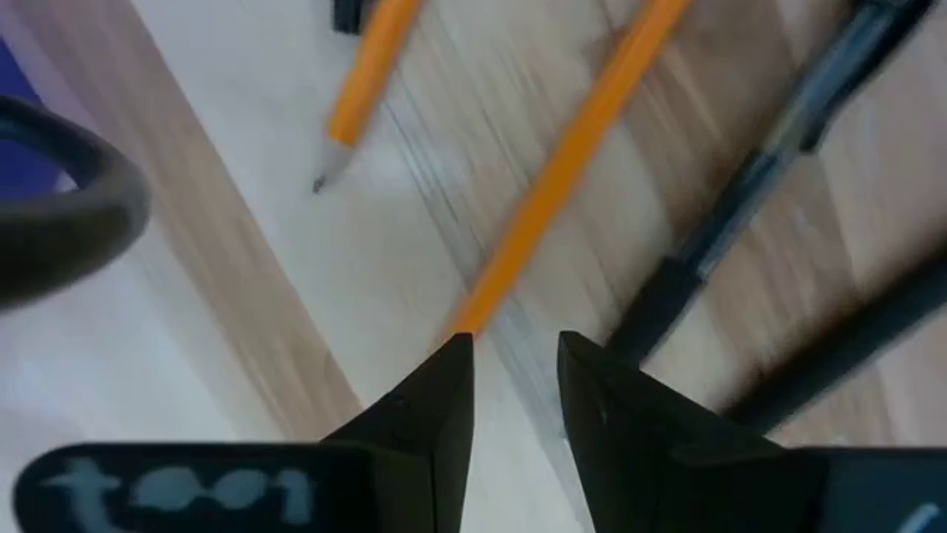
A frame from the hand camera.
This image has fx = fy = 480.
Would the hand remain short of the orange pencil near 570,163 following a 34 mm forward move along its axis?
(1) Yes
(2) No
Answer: 2
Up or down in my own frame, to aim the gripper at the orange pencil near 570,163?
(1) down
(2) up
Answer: 2
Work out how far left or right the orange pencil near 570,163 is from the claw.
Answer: right by 12 mm
